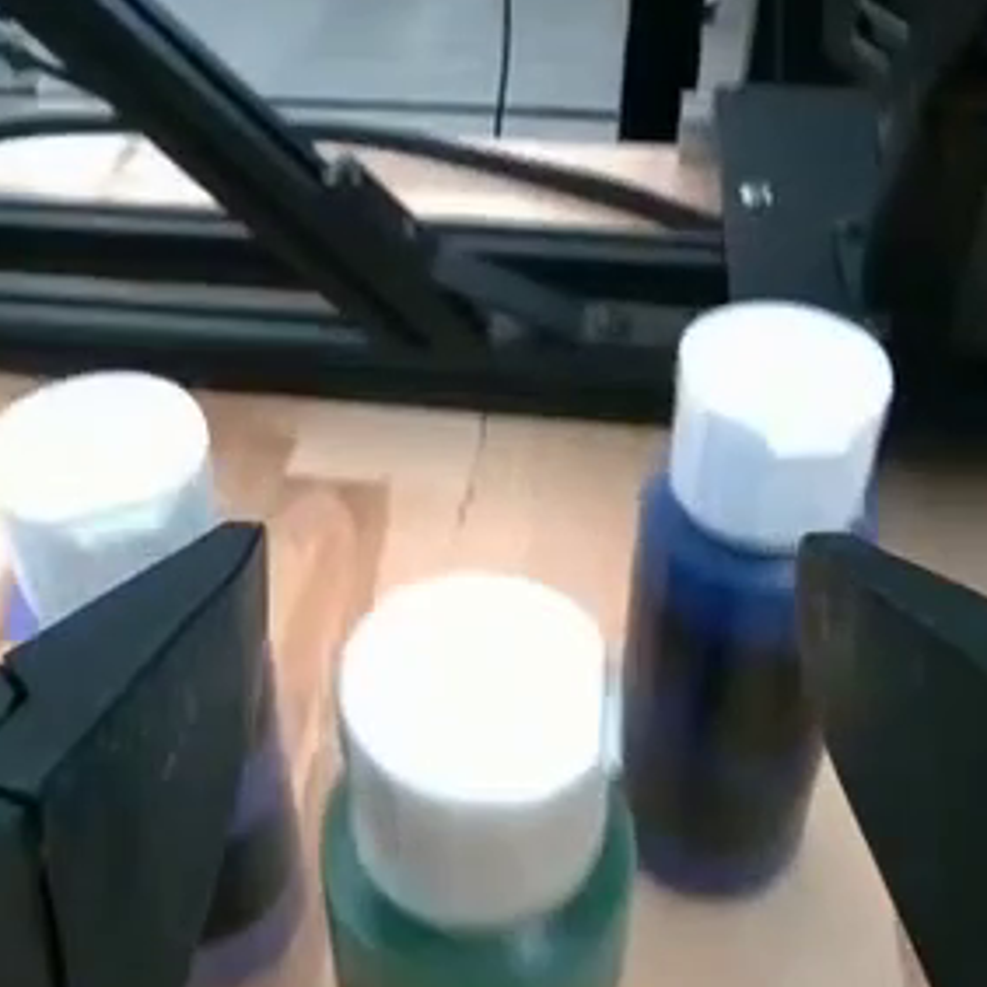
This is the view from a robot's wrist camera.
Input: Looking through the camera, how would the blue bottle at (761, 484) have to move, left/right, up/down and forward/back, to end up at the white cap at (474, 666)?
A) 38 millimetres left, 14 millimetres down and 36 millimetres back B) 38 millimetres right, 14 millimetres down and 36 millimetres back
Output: A) 38 millimetres left, 14 millimetres down and 36 millimetres back
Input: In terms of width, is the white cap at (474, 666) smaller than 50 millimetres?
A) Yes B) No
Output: A) Yes
